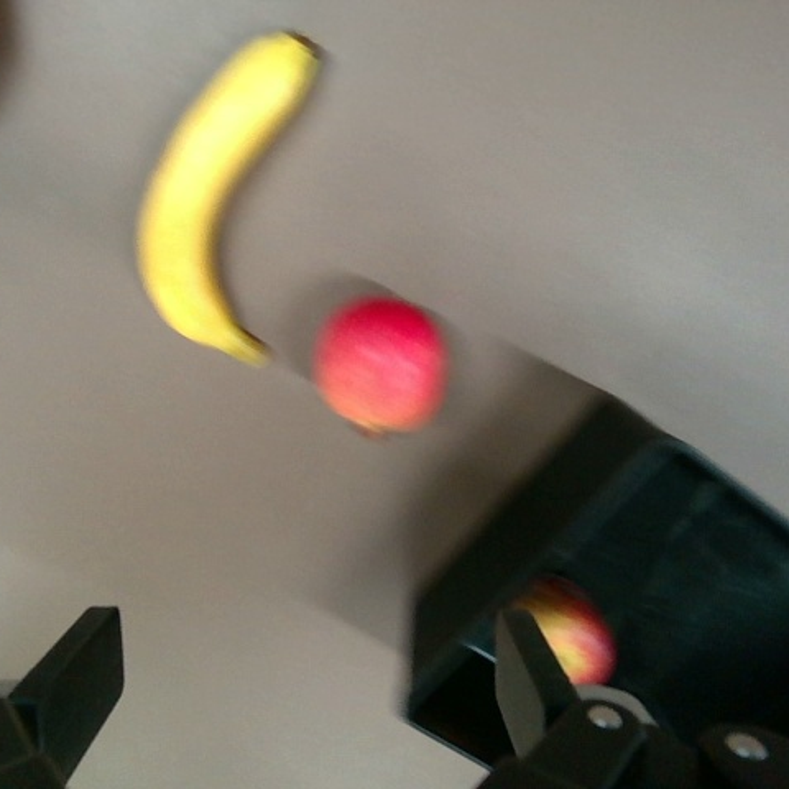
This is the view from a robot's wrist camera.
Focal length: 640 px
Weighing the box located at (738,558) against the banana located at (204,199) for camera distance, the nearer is the banana.
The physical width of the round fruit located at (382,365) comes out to 7.7 cm.
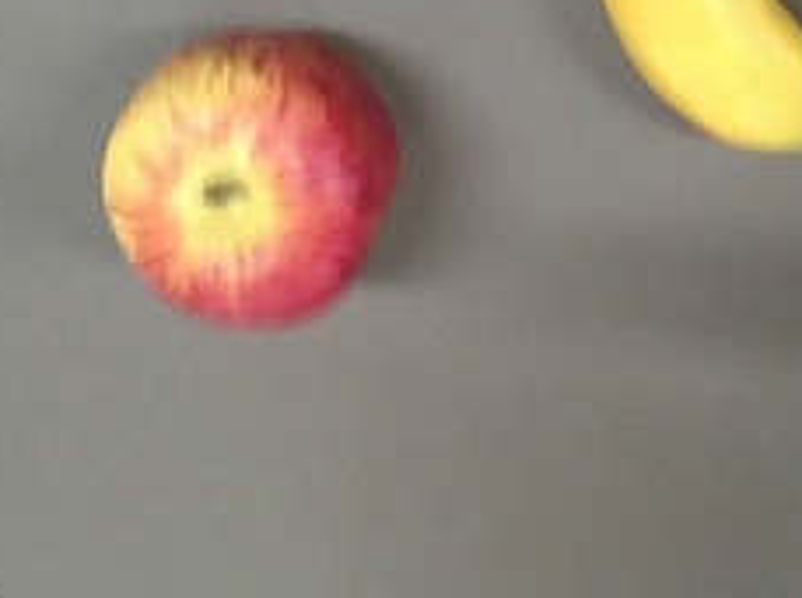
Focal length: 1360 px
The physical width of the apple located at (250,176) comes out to 7.2 cm.
